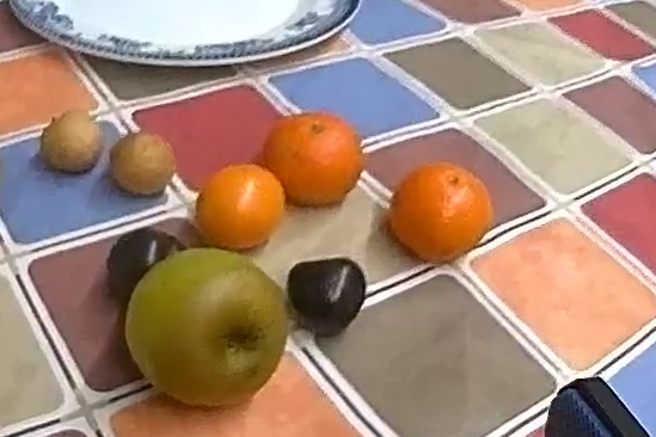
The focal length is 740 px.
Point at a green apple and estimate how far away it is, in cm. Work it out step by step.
Position in the image: (208, 319)
Opposite edges: (133, 290), (278, 362)
Span in pixels = sqrt((278 - 133)**2 + (362 - 290)**2) = 162 px
Real span ~ 4.9 cm
Distance = focal length * real span / span in pixels = 740 * 4.9 / 162 = 22.4 cm
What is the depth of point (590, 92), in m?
0.41
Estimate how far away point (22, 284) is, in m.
0.26
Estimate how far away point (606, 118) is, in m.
0.39
